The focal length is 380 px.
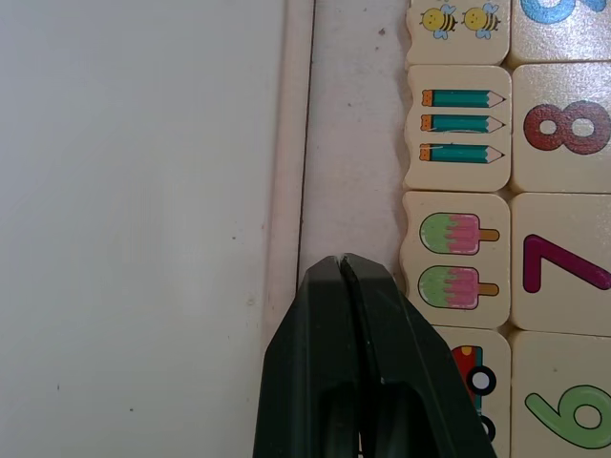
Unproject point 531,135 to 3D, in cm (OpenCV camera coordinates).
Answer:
(5.9, -2.5, 9.8)

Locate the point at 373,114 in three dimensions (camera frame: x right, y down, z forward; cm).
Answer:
(1.9, -3.3, 10.8)

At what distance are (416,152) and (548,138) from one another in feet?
0.111

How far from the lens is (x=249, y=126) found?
11.4 cm

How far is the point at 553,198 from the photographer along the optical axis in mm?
96

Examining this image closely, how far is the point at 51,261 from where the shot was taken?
4.61 inches

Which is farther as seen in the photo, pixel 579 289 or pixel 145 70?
pixel 145 70

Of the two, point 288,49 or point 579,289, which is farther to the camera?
point 288,49

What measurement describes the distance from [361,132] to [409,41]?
0.098ft

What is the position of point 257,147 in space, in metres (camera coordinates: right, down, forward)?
(-0.015, -0.024, 0.112)

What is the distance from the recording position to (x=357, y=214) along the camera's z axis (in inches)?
4.13

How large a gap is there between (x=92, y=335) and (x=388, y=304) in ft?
0.298

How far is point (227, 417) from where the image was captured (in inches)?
4.11

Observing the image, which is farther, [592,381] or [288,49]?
[288,49]

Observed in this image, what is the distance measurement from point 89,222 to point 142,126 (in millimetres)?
35

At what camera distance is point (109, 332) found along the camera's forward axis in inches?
4.40

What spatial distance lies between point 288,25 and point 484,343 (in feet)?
0.351

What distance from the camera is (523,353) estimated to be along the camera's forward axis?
0.304 ft

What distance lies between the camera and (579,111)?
97mm

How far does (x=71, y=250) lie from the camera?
0.383ft
